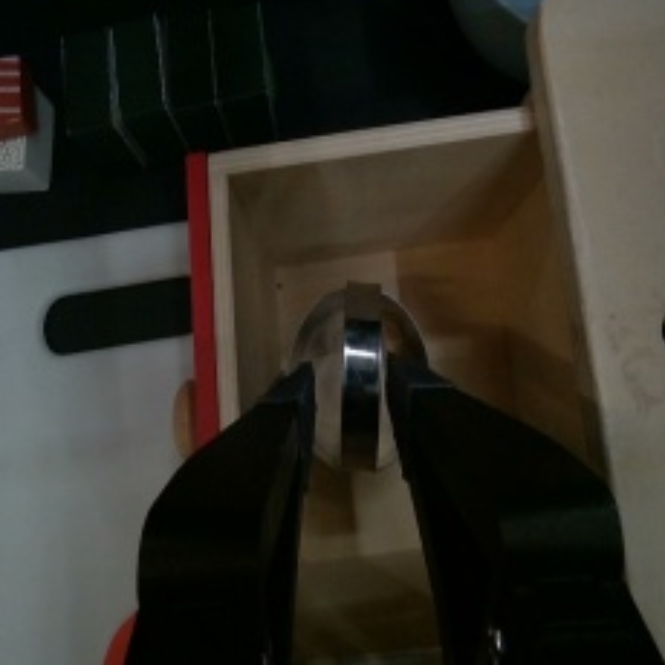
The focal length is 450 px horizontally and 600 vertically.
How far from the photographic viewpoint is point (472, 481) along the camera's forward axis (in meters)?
0.08

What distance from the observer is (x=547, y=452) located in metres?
0.08

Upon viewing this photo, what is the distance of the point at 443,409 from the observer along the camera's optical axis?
0.340 feet

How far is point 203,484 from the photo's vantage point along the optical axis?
8.0cm

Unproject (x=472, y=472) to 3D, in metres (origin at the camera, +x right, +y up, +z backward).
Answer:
(0.025, -0.019, -0.082)

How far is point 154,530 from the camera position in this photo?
0.07m

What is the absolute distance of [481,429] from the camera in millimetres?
93

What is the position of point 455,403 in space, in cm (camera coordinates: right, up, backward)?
(2.8, -1.2, -10.5)

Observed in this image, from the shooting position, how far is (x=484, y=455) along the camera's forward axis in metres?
0.09

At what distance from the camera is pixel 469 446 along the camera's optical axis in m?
0.09

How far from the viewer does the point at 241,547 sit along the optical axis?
70 millimetres

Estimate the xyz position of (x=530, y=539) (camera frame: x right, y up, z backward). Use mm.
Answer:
(31, -24, -71)
